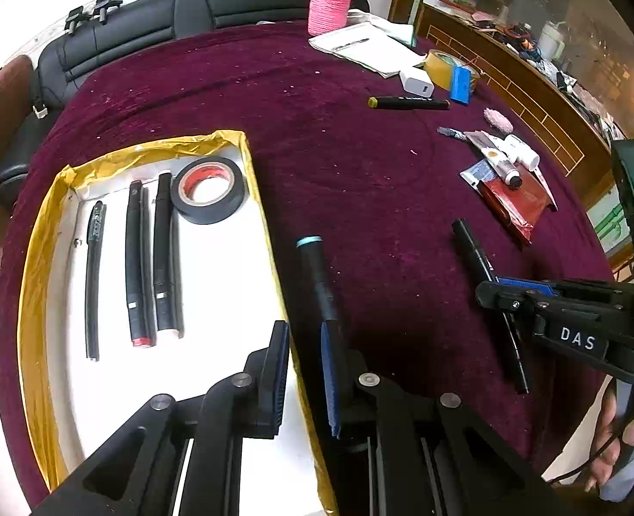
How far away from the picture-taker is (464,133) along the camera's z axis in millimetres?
289

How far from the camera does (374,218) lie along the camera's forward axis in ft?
0.713

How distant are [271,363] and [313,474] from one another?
0.340ft

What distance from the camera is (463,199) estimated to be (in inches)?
9.62

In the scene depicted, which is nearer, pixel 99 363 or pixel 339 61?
pixel 99 363

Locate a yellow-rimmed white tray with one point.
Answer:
(255,217)

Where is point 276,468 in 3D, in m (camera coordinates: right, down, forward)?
(-0.023, 0.127, 0.123)

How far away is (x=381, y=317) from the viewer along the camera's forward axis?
0.181m

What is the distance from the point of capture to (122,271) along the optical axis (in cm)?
16.3

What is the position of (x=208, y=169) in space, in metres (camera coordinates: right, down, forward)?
(-0.090, -0.074, 0.202)

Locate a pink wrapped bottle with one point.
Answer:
(327, 5)

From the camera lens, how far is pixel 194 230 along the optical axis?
7.35 inches

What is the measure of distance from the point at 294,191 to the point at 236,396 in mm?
180

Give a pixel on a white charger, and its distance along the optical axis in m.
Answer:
[416,81], 0.321 m

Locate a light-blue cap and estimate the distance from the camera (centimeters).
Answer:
[317,274], 17.4 centimeters

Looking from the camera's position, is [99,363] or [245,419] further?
[99,363]

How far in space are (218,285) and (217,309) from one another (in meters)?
0.017

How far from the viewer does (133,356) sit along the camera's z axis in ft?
0.457

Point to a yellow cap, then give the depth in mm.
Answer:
(373, 103), 288 mm

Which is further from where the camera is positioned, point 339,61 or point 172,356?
point 339,61

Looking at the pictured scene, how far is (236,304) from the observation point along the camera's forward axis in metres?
0.167
